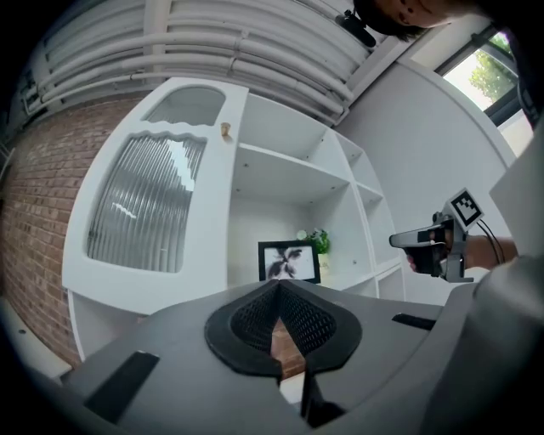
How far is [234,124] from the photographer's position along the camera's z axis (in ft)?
0.832

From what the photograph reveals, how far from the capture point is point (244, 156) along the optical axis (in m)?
0.288

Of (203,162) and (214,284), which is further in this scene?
(203,162)

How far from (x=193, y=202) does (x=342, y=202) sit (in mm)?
460

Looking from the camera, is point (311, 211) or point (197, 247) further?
point (311, 211)

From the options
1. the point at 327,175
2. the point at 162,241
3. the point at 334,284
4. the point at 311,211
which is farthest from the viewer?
the point at 311,211

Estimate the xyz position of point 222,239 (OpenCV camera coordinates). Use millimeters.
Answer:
(-73, 31, 171)

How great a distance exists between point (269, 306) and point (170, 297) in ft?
0.446

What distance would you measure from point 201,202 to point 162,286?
127 mm

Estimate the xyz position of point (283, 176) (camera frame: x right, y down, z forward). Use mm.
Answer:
(26, -121, 372)

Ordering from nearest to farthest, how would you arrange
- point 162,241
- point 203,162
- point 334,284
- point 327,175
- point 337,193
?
point 162,241 < point 203,162 < point 334,284 < point 327,175 < point 337,193

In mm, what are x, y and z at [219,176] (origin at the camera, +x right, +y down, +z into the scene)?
(-92, -68, 200)

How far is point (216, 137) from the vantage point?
22.3cm

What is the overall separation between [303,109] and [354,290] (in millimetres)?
1375

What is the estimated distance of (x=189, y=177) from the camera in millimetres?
185

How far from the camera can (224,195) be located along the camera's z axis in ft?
0.633

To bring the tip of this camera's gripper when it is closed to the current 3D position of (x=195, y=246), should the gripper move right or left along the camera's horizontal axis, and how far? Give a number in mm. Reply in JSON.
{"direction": "left", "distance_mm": 113}

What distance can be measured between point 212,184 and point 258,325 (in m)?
0.194

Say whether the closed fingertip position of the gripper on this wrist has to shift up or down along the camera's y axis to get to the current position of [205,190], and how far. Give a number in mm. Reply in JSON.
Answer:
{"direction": "up", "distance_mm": 94}

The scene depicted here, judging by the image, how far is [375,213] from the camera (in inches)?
21.98

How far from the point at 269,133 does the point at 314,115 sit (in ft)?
2.825

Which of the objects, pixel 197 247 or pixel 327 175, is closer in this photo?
pixel 197 247

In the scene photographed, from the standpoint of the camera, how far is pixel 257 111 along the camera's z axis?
0.437 meters

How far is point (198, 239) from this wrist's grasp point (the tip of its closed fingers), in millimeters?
123

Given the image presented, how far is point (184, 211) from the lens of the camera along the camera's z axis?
0.545ft

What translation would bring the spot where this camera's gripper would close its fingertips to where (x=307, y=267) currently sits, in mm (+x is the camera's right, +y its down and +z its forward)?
(73, 73, 194)

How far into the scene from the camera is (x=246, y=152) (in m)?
0.277
